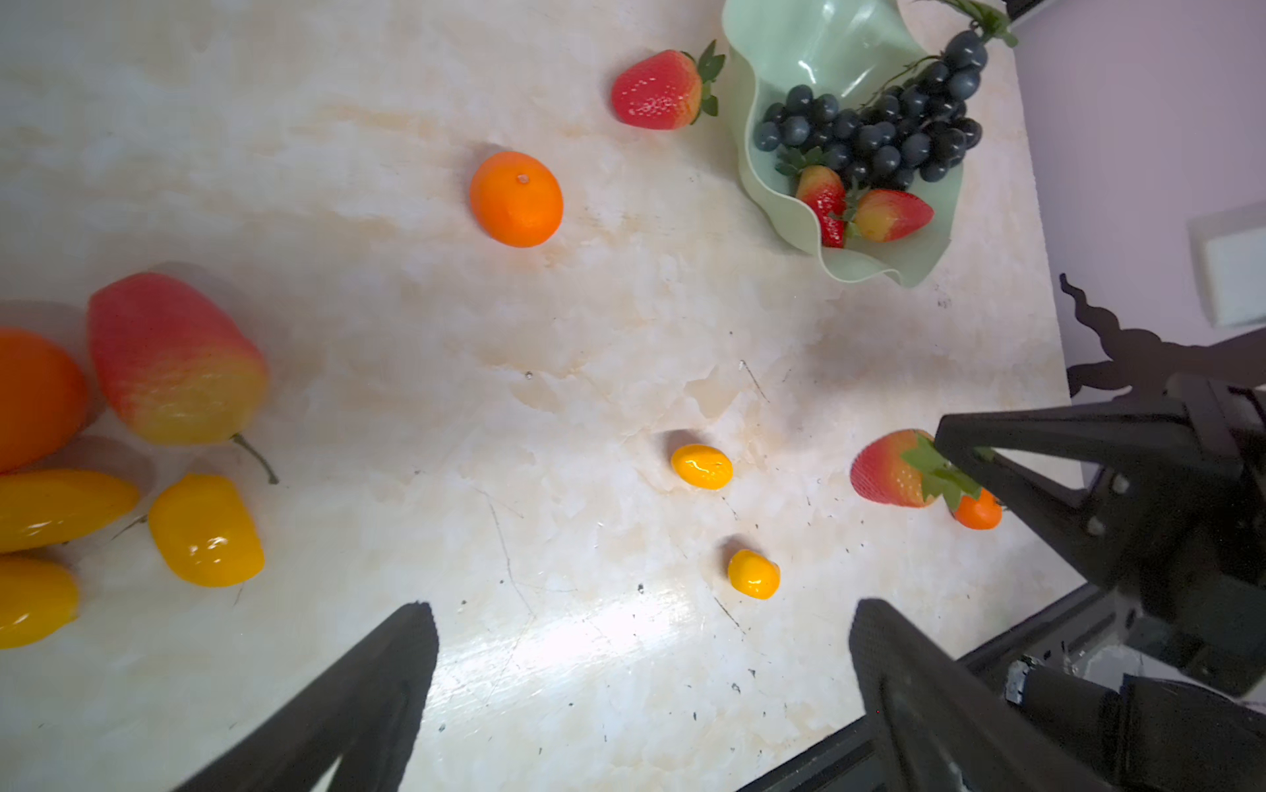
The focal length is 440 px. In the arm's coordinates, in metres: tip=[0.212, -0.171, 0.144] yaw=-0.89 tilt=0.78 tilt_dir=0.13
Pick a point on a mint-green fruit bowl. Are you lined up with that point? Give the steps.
Mint-green fruit bowl: at (833, 45)
Going straight down, the gripper lands at: (502, 538)
Error right in the image: about 0.222 m
Error up in the image: about 0.328 m
Image right, in the arm's axes = (cos(yaw), sin(yaw)) = (cos(-0.89), sin(-0.89)) = (0.629, -0.777)
Image up, in the arm's axes = (-sin(yaw), cos(yaw)) = (0.777, 0.629)
Move = error right * image right + error up * image up = 0.222 * (0.629, -0.777) + 0.328 * (0.777, 0.629) = (0.394, 0.034) m
New position = tip + move = (0.212, -0.171) + (0.394, 0.034) = (0.606, -0.137) m
Distance to move = sqrt(0.394^2 + 0.034^2) = 0.395 m
Lined up (within 0.02 m)? 0.395 >= 0.02, so no
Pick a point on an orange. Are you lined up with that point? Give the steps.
Orange: at (516, 193)
Going straight down, the gripper lands at: (502, 538)
Error right in the image: about -0.009 m, after correcting for the viewing angle (in raw pixels, the point is right of the landing spot)
Error up in the image: about 0.148 m
Image right, in the arm's axes = (cos(yaw), sin(yaw)) = (cos(-0.89), sin(-0.89)) = (0.629, -0.777)
Image up, in the arm's axes = (-sin(yaw), cos(yaw)) = (0.777, 0.629)
Move = error right * image right + error up * image up = -0.009 * (0.629, -0.777) + 0.148 * (0.777, 0.629) = (0.109, 0.100) m
New position = tip + move = (0.212, -0.171) + (0.109, 0.100) = (0.321, -0.071) m
Distance to move = sqrt(0.109^2 + 0.100^2) = 0.148 m
Lined up (within 0.02 m)? 0.148 >= 0.02, so no
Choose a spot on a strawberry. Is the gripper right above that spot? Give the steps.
Strawberry: at (661, 94)
Going straight down, the gripper lands at: (502, 538)
Error right in the image: about 0.072 m
Error up in the image: about 0.232 m
Image right, in the arm's axes = (cos(yaw), sin(yaw)) = (cos(-0.89), sin(-0.89)) = (0.629, -0.777)
Image up, in the arm's axes = (-sin(yaw), cos(yaw)) = (0.777, 0.629)
Move = error right * image right + error up * image up = 0.072 * (0.629, -0.777) + 0.232 * (0.777, 0.629) = (0.226, 0.090) m
New position = tip + move = (0.212, -0.171) + (0.226, 0.090) = (0.438, -0.081) m
Distance to move = sqrt(0.226^2 + 0.090^2) = 0.243 m
Lined up (within 0.02 m)? 0.243 >= 0.02, so no
